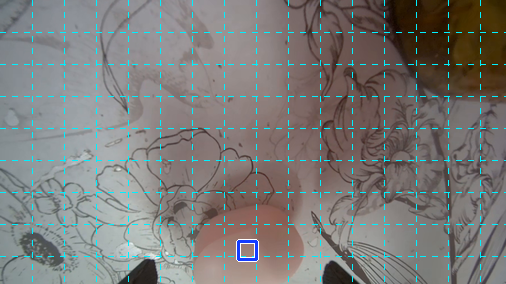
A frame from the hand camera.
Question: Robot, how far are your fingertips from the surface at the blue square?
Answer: 1.0 cm

